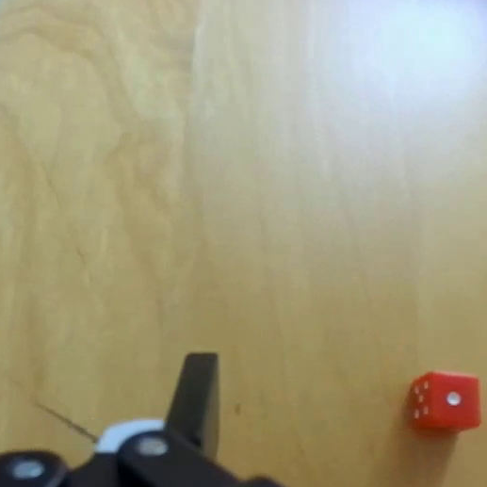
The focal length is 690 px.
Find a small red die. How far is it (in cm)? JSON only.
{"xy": [442, 397], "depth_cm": 19.5}
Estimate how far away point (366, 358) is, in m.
0.21
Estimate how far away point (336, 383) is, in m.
0.21
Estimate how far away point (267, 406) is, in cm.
20.2
